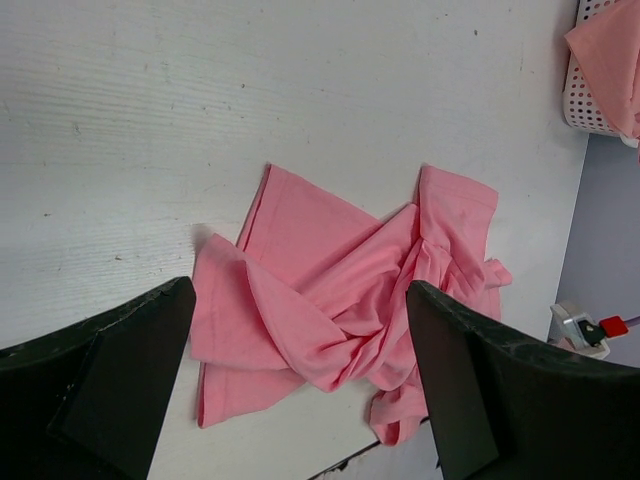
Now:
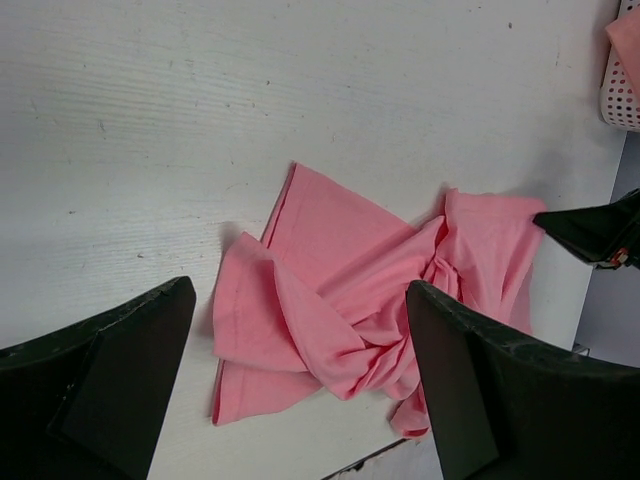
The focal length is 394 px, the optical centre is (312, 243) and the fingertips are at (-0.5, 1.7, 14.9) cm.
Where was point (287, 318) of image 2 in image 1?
[264, 317]
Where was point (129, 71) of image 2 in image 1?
[104, 74]
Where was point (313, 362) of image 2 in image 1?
[293, 358]
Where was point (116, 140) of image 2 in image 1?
[92, 142]
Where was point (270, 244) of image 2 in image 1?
[247, 244]
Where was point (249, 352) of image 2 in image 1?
[228, 353]
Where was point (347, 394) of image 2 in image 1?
[331, 386]
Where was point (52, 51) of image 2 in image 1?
[25, 53]
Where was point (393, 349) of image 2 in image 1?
[374, 338]
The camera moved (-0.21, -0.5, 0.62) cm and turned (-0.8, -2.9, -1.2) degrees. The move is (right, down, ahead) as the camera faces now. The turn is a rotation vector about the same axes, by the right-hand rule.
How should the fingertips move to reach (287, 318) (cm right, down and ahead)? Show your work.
In image 1: (264, 317)
Lens distortion: small
Corrected for the turn = (264, 317) rotated by (0.8, 2.9, 1.2) degrees = (283, 310)
Shift in y = 310 - 318 = -8 px, too small to triangulate
Depth: about 30.0 cm
Right of the camera = (x - centre x) * depth / focal length = (287 - 312) * 30.0 / 394 = -1.9 cm
Down from the camera = (y - centre y) * depth / focal length = (318 - 243) * 30.0 / 394 = 5.7 cm
From the fingertips = (right, down, depth) - fingertips = (-1.9, 5.7, 30.0) - (-0.5, 1.7, 14.9) = (-1.4, 4.0, 15.1) cm
Between the fingers? no
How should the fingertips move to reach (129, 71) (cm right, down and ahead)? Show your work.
In image 1: (104, 74)
Lens distortion: small
Corrected for the turn = (104, 74) rotated by (0.8, 2.9, 1.2) degrees = (131, 68)
Shift in y = 68 - 71 = -3 px, too small to triangulate
Depth: about 22.4 cm
Right of the camera: about -10.5 cm
Down from the camera: about -9.9 cm
From the fingertips = (right, down, depth) - fingertips = (-10.5, -9.9, 22.4) - (-0.5, 1.7, 14.9) = (-10.0, -11.6, 7.5) cm
Between the fingers? no
